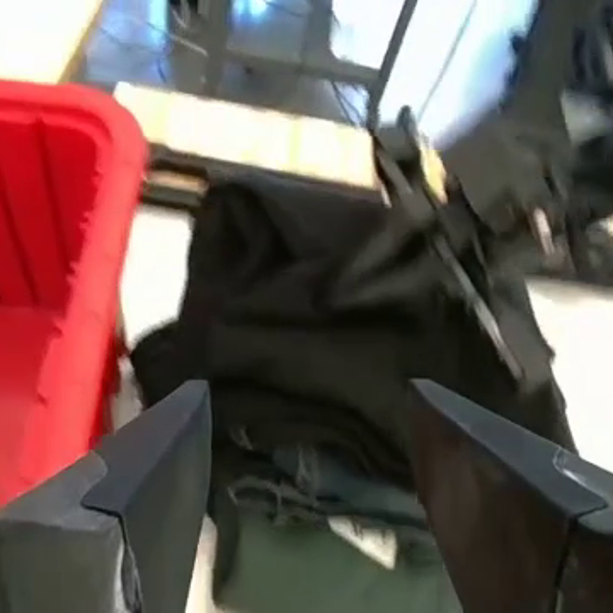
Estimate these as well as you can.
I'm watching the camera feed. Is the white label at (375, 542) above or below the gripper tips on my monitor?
below
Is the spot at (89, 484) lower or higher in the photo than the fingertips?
lower
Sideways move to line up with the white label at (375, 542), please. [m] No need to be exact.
0.07 m to the right
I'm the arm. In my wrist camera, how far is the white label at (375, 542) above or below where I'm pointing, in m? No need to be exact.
0.20 m down
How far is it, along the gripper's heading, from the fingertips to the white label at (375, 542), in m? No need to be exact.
0.19 m
